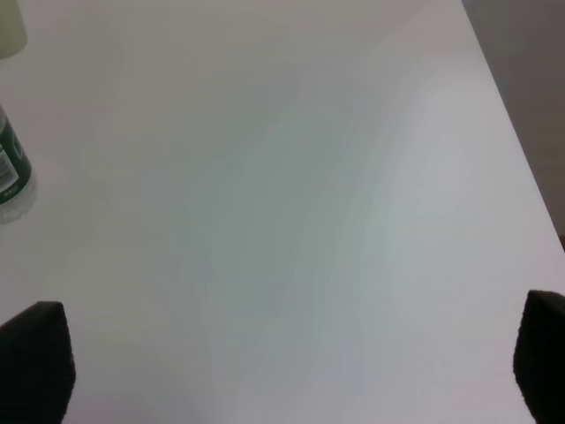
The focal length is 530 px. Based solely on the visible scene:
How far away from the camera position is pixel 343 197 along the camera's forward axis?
1.441 ft

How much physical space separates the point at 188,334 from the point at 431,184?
0.781 feet

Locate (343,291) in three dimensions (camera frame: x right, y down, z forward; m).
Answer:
(0.046, 0.055, 0.386)

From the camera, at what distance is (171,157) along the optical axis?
45.3cm

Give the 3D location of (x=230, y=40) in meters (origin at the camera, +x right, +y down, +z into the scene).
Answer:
(-0.051, -0.182, 0.556)

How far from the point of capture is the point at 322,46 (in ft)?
1.839

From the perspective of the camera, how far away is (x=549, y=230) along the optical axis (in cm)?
43.2

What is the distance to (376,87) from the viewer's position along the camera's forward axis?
0.526m

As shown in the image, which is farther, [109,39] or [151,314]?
[109,39]

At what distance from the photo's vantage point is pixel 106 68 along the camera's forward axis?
51.5 centimetres

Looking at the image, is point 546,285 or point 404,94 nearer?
point 546,285

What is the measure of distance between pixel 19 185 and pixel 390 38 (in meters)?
0.396

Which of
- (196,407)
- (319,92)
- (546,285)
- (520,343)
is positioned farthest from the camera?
(319,92)

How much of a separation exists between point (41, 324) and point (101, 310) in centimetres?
27.6

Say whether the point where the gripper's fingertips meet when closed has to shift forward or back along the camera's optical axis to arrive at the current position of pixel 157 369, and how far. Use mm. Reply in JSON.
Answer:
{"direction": "forward", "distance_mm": 223}

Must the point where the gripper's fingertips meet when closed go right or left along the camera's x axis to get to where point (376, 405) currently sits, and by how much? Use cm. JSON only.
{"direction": "right", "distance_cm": 5.6}

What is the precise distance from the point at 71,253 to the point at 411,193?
0.893ft

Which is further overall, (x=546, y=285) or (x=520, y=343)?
(x=546, y=285)

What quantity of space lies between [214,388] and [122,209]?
0.161 m

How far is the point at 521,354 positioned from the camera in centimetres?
11.0

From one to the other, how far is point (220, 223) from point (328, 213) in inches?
3.44

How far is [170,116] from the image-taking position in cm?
48.3

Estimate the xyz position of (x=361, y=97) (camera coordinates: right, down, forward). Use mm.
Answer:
(78, -114, 516)

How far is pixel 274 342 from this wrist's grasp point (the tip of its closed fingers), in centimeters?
24.5

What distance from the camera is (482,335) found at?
14.68 inches

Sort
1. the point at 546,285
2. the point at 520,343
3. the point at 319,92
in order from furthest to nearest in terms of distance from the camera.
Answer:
the point at 319,92 → the point at 546,285 → the point at 520,343

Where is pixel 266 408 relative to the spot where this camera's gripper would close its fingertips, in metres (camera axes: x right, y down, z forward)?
(-0.013, 0.089, 0.213)
